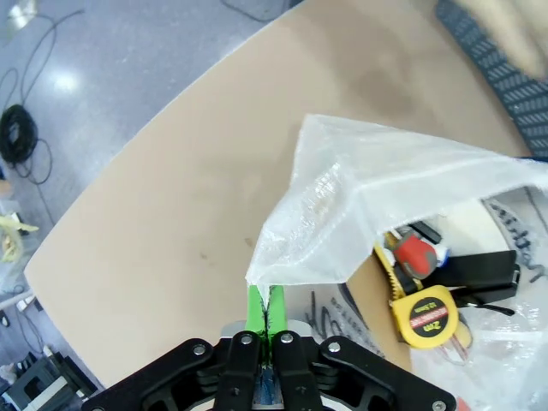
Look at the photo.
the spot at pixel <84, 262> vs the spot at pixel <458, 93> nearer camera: spot at pixel <458, 93>
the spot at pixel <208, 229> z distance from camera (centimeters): 36
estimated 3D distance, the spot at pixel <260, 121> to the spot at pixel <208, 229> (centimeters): 14
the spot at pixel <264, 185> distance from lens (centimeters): 34
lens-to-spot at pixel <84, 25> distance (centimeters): 121
